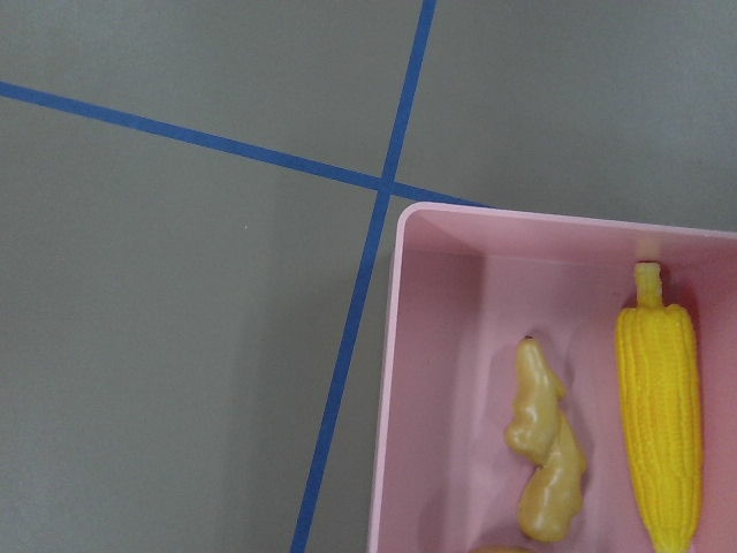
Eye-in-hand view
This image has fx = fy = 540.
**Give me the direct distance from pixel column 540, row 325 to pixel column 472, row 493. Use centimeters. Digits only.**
13.0

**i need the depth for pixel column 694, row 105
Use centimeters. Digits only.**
42.2

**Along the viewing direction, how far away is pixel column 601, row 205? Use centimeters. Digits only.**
40.9

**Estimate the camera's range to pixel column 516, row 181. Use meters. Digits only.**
0.405

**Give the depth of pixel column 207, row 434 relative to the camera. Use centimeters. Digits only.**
37.1

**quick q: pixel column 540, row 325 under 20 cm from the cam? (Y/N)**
N.

